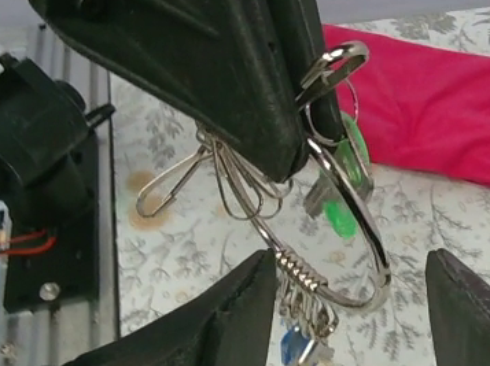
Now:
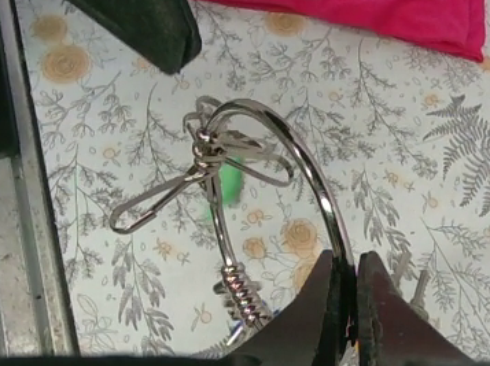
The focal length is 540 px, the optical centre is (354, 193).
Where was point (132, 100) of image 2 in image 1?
[208, 246]
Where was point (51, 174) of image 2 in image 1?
[124, 318]
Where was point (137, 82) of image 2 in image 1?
[215, 229]
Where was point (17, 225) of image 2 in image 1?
out of view
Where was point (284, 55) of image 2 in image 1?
hidden
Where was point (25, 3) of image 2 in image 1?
[122, 161]
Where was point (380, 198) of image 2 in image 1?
hidden
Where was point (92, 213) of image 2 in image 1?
hidden
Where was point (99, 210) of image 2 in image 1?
hidden
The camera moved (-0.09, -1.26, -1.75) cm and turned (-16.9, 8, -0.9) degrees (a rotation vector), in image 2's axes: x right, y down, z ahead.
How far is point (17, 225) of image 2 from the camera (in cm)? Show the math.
In image 1: out of view, so can't triangulate
Depth: about 40.8 cm
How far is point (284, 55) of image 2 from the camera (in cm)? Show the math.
In image 1: hidden, so can't triangulate
Depth: about 51.1 cm
